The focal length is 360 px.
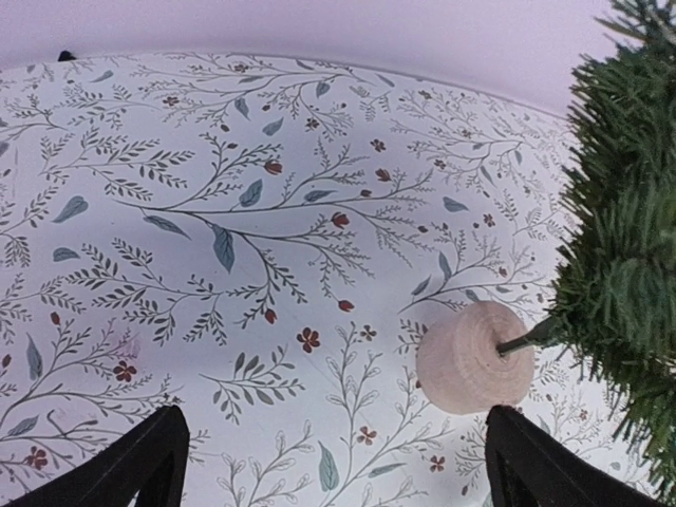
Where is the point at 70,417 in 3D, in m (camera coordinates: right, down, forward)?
(-0.168, 0.107, 0.168)

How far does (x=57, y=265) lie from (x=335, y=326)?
21.1 cm

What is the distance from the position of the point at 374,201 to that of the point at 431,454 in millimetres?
218

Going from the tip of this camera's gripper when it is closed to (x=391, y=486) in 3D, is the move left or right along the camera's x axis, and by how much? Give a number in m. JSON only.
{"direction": "right", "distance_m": 0.039}

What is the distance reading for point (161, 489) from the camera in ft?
0.255

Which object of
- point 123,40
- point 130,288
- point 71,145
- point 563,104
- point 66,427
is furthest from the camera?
point 563,104

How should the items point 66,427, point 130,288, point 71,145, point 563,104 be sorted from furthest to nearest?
point 563,104
point 71,145
point 130,288
point 66,427

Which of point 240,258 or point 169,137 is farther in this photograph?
point 169,137

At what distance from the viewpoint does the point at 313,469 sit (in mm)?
204

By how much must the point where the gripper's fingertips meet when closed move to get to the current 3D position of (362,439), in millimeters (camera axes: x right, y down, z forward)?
(19, 79, 129)

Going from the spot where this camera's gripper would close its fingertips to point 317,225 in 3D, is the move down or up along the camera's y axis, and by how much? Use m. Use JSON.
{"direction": "up", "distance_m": 0.071}

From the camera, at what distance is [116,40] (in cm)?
31.7

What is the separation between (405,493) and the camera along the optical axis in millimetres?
211

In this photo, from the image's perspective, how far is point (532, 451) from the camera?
69 millimetres

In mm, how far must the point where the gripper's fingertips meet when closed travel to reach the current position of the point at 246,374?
143

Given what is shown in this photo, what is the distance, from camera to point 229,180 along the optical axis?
285mm

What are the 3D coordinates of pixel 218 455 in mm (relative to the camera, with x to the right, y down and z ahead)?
(-73, 129, 191)

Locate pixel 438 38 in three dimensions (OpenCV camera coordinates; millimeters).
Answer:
(143, -289, 424)

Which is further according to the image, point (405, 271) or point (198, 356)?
point (405, 271)

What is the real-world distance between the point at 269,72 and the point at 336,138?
117mm

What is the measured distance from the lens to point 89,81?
0.286 m

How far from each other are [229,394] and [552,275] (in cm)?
35.4

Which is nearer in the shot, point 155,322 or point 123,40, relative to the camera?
point 155,322

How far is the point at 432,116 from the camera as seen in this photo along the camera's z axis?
41.7 centimetres

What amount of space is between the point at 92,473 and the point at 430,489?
0.240m

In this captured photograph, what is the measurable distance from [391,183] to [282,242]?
12.8 cm

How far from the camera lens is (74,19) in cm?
27.1
